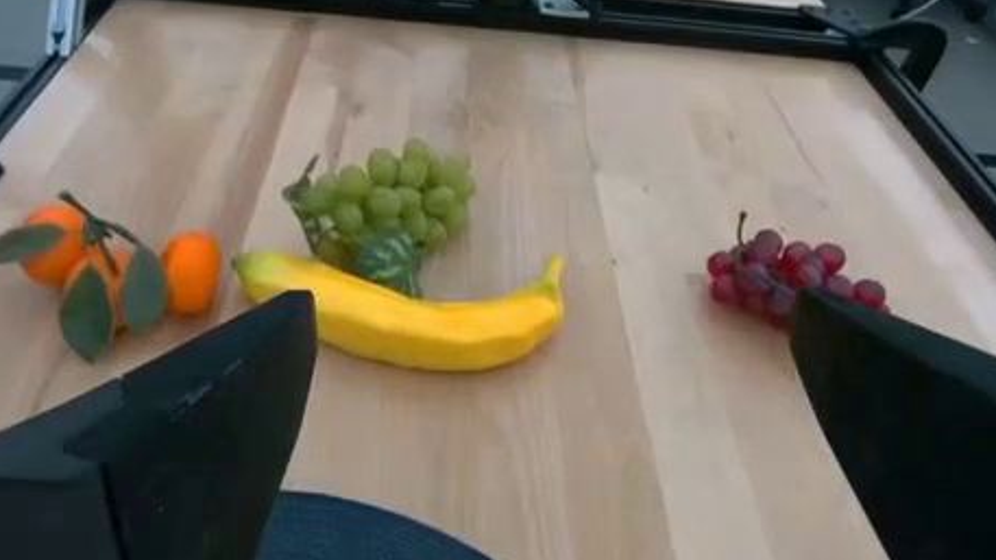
Quick question: the orange fruit at pixel x=192, y=249 or the banana, which is farther from the gripper's fingertips? Return JSON.
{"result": "orange fruit"}
To get to the orange fruit at pixel x=192, y=249 in this view, which way must the green fruit at pixel x=382, y=166 slide, left or right? Return JSON.
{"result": "left"}
Which way, up or down in the image, would the banana have to slide to end up at the green fruit at pixel x=382, y=166? Return JSON.
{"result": "up"}
